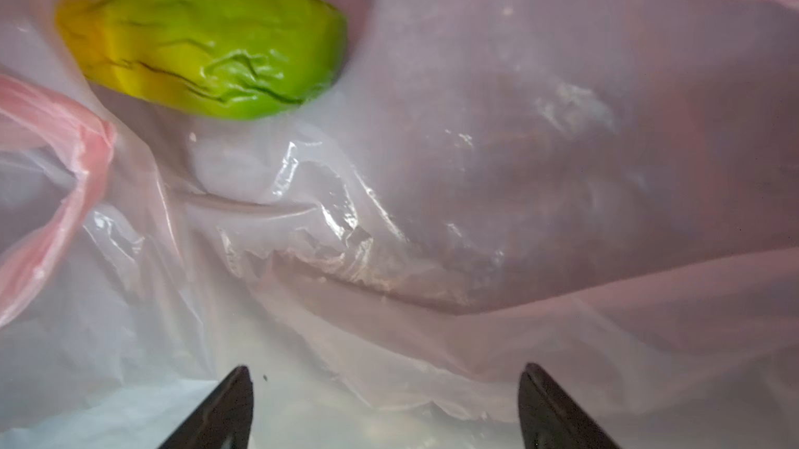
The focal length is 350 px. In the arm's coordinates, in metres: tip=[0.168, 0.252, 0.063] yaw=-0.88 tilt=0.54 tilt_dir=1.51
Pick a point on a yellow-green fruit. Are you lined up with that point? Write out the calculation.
Yellow-green fruit: pixel (205, 43)
Where the gripper would land: (430, 306)
Offset right in the picture ≈ -0.064 m
Offset up in the picture ≈ 0.091 m
Picture right, in the arm's axes = (cos(yaw), sin(yaw)) = (cos(-0.88), sin(-0.88)) = (0.637, -0.771)
Picture up, in the arm's axes = (-sin(yaw), cos(yaw)) = (0.771, 0.637)
Move = offset right × picture right + offset up × picture up = -0.064 × (0.637, -0.771) + 0.091 × (0.771, 0.637) = (0.029, 0.107) m
Goal = tip + move = (0.168, 0.252) + (0.029, 0.107) = (0.197, 0.359) m
Length of the move = √(0.029² + 0.107²) = 0.111 m
Lined up (within 0.02 m)? 0.111 ≥ 0.02, so no
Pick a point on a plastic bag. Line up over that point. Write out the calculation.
Plastic bag: pixel (580, 179)
Where the gripper would land: (430, 306)
Offset right in the picture ≈ 0.051 m
Offset up in the picture ≈ 0.049 m
Picture right, in the arm's axes = (cos(yaw), sin(yaw)) = (cos(-0.88), sin(-0.88)) = (0.637, -0.771)
Picture up, in the arm's axes = (-sin(yaw), cos(yaw)) = (0.771, 0.637)
Move = offset right × picture right + offset up × picture up = 0.051 × (0.637, -0.771) + 0.049 × (0.771, 0.637) = (0.070, -0.008) m
Goal = tip + move = (0.168, 0.252) + (0.070, -0.008) = (0.238, 0.244) m
Length of the move = √(0.070² + (-0.008)²) = 0.070 m
Lined up to begin with (within 0.02 m)? 0.070 ≥ 0.02, so no
